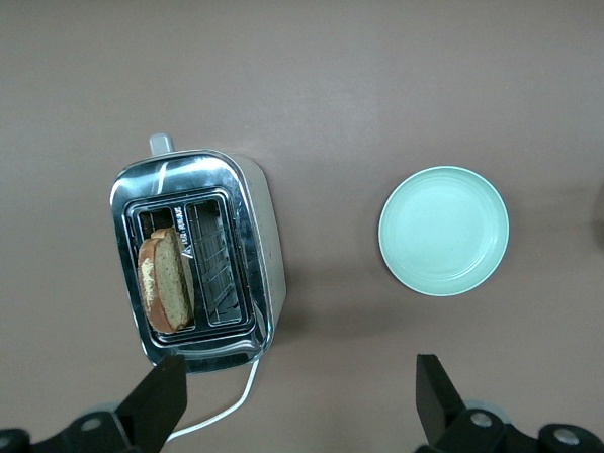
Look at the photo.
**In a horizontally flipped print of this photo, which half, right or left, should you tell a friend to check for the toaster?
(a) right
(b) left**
a

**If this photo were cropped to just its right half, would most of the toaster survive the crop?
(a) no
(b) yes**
a

